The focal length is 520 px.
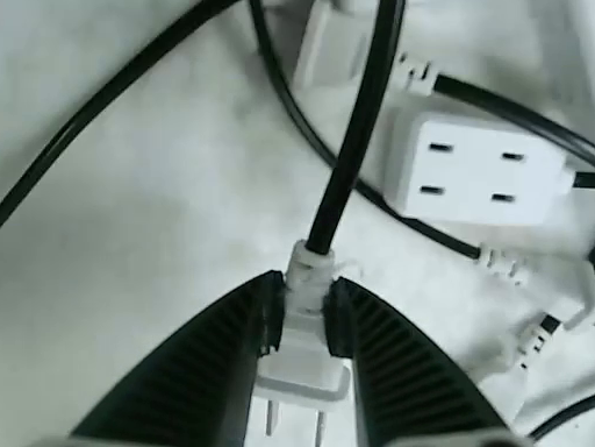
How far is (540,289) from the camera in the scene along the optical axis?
160 mm

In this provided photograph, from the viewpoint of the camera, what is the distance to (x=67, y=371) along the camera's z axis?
0.185 meters

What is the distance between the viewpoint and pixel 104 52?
0.522 ft

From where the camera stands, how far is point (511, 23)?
0.153 metres

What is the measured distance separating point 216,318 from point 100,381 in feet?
0.306

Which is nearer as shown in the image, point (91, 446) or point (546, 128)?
point (91, 446)

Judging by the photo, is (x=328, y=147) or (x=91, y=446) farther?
(x=328, y=147)

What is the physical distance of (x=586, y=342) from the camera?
0.585ft

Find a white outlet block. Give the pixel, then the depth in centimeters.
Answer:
(477, 167), 14.3 centimeters

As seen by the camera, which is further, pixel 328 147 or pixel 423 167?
pixel 328 147

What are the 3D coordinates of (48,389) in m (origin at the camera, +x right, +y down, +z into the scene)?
(-0.086, 0.057, 0.187)

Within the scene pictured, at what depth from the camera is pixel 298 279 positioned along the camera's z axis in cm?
12.7

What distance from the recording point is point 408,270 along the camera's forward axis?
0.569 feet

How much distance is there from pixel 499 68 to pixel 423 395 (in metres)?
0.108

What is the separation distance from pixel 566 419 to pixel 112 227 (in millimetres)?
168

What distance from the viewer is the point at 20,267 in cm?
17.6

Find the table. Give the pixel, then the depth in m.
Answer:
(123, 236), 0.173 m

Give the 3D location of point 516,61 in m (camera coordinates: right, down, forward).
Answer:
(0.066, -0.049, 0.155)

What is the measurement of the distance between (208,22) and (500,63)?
88 mm

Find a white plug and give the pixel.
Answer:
(298, 374)
